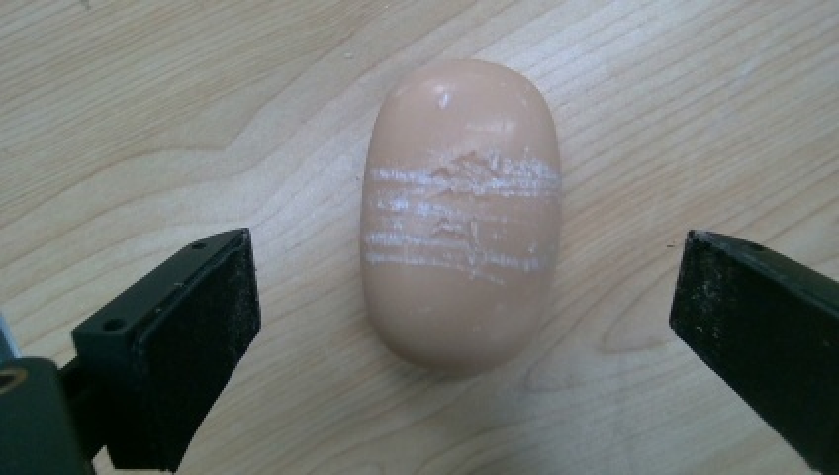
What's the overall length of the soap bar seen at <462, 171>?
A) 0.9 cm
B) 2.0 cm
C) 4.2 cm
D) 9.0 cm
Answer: D
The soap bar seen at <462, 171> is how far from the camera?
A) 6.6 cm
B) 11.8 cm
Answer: B
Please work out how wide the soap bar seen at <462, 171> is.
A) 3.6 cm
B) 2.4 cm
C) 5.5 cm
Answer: C
